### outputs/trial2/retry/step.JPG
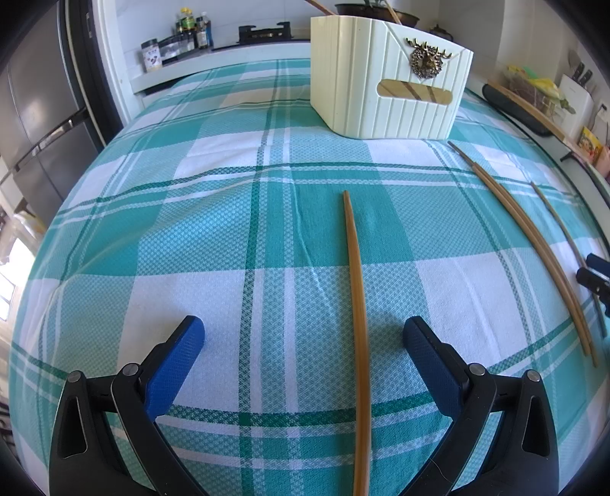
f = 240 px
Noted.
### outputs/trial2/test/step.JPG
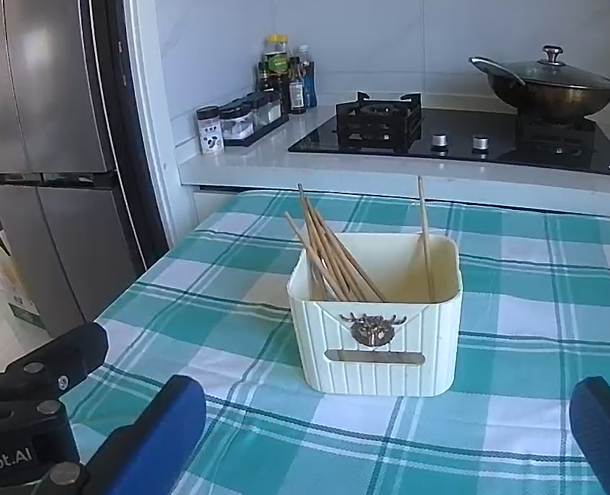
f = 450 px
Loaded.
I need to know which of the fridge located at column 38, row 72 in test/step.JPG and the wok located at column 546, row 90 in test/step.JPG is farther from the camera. the fridge
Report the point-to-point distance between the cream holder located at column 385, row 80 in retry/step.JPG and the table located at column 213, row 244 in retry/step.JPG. about 19.8 cm
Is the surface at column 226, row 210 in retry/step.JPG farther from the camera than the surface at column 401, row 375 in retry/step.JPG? yes
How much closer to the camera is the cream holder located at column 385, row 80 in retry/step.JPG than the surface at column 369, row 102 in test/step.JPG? 97.2 cm
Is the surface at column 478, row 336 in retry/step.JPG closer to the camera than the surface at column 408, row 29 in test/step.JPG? yes
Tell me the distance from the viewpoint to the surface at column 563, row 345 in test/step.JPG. about 45.5 cm
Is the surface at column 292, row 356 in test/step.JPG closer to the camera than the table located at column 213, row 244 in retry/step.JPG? no
